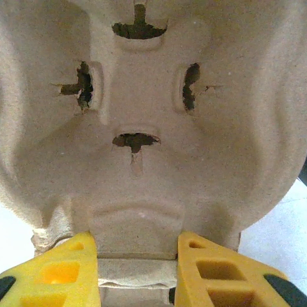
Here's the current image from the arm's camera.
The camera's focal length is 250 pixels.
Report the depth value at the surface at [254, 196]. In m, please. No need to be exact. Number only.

0.09

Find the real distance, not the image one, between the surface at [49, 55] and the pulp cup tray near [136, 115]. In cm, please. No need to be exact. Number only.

4

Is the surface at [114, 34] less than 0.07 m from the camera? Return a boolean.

False

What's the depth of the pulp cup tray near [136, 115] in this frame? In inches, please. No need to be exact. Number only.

5

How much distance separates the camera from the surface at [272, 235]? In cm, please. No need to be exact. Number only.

20

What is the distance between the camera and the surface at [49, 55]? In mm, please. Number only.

88

